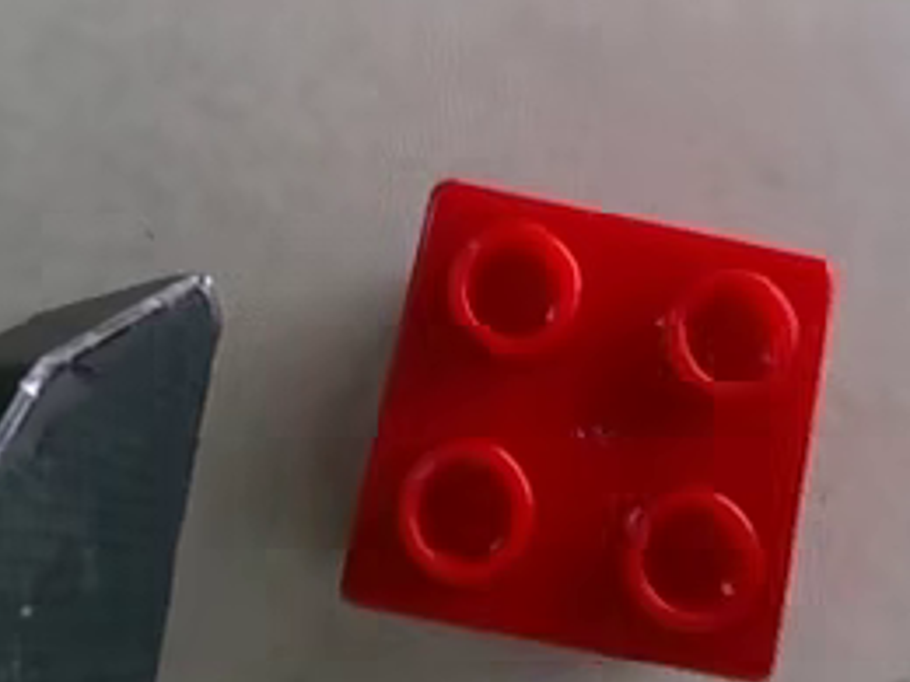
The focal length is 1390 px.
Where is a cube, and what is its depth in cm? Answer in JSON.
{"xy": [607, 424], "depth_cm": 10.2}
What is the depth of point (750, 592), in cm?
9.9
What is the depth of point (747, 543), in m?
0.099
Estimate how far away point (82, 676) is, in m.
0.076
